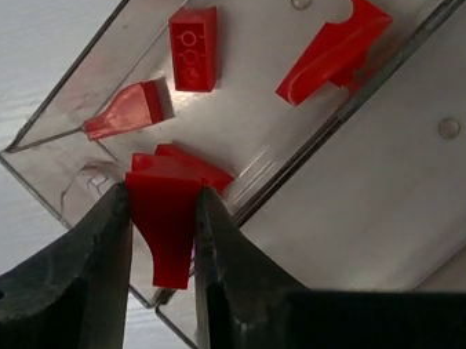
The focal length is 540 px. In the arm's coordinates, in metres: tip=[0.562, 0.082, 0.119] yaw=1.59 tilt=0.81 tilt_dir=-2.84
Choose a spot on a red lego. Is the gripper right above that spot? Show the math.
Red lego: at (168, 202)
Spot straight below the gripper: (164, 198)
Gap right in the image ≈ 0.003 m
Gap up in the image ≈ 0.001 m
Image right, in the arm's axes = (cos(yaw), sin(yaw)) = (cos(1.59), sin(1.59)) = (-0.019, 1.000)
Image up, in the arm's axes = (-sin(yaw), cos(yaw)) = (-1.000, -0.019)
Move = gap right × image right + gap up × image up = 0.003 × (-0.019, 1.000) + 0.001 × (-1.000, -0.019) = (-0.001, 0.003) m
Goal = tip + move = (0.562, 0.082) + (-0.001, 0.003) = (0.561, 0.085) m
Distance to move = √((-0.001)² + 0.003²) = 0.003 m
Lined up (within 0.02 m)? 0.003 < 0.02, so yes
